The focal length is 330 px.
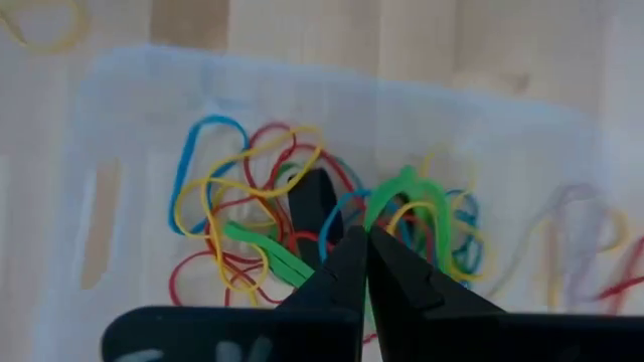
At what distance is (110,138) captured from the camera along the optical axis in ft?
0.64

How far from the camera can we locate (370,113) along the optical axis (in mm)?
198

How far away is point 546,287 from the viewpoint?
19.8 cm

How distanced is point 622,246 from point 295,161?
0.682 ft

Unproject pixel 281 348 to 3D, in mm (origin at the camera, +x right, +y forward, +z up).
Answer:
(-5, 36, -18)

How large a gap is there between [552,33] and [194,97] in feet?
0.74

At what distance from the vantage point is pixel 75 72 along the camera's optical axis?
19.5 centimetres

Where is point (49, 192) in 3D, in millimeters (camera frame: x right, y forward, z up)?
(-165, 193, -5)

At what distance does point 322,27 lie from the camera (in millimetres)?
199

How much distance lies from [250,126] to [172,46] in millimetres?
68

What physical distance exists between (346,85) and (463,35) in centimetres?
7.9

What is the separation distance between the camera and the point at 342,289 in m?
0.06

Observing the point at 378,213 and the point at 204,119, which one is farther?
the point at 204,119

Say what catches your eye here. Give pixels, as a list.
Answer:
- green band (406,188)

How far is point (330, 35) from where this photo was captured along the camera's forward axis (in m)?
0.20

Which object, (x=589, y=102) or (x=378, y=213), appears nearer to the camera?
(x=378, y=213)

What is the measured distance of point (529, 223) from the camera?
0.651 ft
